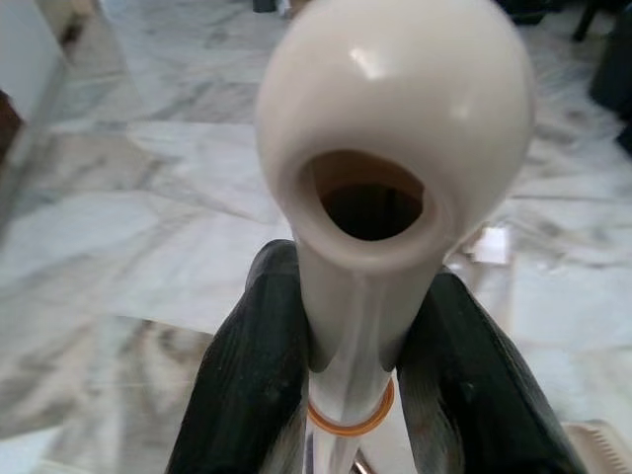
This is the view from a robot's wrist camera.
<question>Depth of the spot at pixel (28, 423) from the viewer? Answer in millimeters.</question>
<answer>806 mm</answer>
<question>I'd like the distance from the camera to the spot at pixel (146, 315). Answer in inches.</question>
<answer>36.2 in</answer>
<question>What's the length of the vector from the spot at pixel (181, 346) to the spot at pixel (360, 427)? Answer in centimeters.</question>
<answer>84.8 cm</answer>
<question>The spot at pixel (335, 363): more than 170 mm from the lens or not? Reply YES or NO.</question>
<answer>NO</answer>
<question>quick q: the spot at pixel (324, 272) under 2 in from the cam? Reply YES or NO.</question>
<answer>NO</answer>
